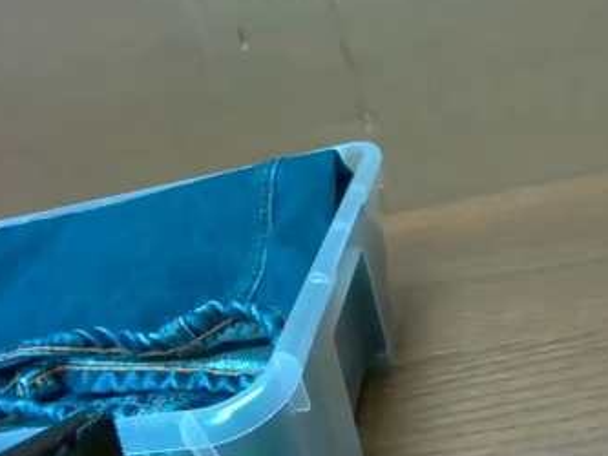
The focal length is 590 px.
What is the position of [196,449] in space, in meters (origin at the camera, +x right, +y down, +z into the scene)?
(-0.035, 0.074, 0.204)

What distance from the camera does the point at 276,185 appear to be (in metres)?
0.398

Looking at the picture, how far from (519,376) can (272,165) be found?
21.5cm

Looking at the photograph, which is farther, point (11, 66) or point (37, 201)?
point (37, 201)

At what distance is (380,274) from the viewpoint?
0.419 m

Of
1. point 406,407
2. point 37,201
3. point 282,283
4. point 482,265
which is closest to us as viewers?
point 282,283

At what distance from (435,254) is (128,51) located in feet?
1.258

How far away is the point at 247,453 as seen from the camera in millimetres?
223

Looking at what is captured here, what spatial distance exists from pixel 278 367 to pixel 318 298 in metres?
0.050

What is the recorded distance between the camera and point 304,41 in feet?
1.983

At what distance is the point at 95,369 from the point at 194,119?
404 mm

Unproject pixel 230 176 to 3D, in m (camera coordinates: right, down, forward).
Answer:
(-0.049, -0.037, 0.430)

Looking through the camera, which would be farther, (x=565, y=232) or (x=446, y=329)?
(x=565, y=232)

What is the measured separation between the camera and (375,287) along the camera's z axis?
1.303 ft

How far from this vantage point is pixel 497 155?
604 mm

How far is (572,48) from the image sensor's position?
544 mm

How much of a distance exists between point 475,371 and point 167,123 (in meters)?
0.445

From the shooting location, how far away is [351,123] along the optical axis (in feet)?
2.061

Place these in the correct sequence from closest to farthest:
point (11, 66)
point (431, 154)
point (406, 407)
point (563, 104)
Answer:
point (406, 407) → point (563, 104) → point (431, 154) → point (11, 66)

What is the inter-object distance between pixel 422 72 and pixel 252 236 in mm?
309

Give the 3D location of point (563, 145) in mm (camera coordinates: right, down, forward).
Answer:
(270, -87, 583)

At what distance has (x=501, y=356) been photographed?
1.255 feet
